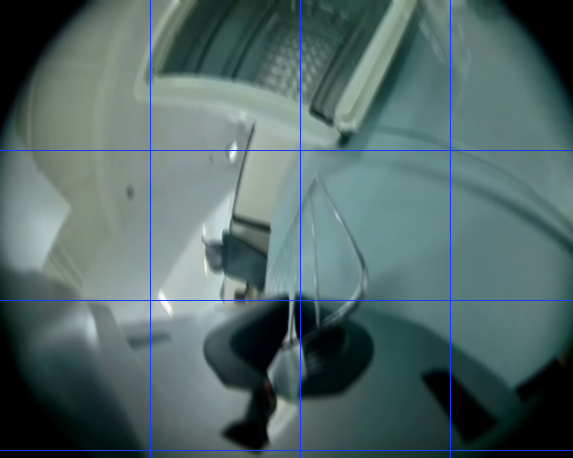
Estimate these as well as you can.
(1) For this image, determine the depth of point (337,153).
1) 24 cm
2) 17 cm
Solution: 2
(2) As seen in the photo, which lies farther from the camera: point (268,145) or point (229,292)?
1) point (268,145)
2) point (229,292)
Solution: 2
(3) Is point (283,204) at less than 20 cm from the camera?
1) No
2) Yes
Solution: 1
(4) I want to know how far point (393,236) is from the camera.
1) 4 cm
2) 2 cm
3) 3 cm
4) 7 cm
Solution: 4
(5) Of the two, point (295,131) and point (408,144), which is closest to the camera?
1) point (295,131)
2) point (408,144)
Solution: 2
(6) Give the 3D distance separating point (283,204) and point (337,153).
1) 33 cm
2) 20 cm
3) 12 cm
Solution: 1
